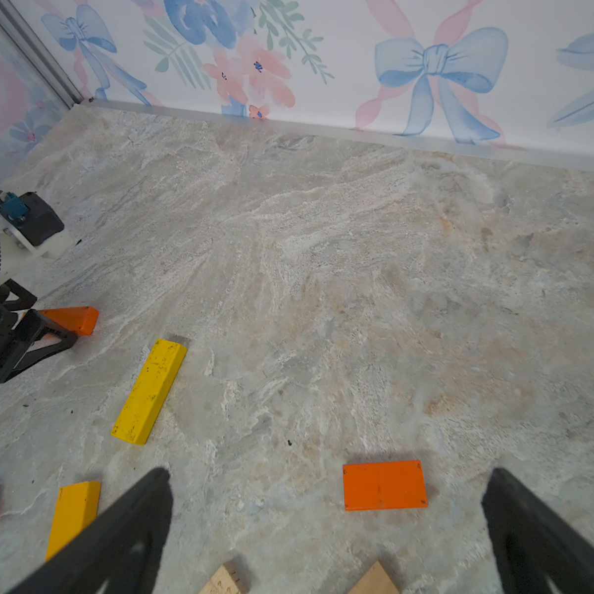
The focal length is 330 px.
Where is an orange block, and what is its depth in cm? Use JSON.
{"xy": [387, 485], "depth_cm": 25.0}
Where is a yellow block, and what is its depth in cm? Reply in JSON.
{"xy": [156, 378], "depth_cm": 32.0}
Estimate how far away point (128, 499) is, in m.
0.080
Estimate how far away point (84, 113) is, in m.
0.596
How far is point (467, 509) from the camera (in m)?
0.247
